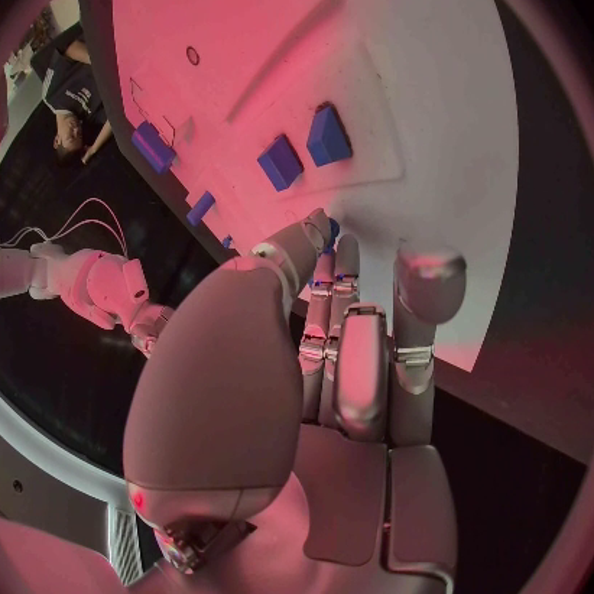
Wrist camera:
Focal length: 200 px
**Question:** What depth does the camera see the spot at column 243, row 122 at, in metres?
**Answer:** 0.120 metres

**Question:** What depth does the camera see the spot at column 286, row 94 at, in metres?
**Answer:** 0.081 metres

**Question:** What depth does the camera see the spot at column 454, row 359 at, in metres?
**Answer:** 0.163 metres

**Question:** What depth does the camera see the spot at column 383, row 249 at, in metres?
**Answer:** 0.129 metres

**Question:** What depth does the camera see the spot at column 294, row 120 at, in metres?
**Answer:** 0.091 metres

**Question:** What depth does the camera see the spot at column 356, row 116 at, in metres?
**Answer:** 0.072 metres

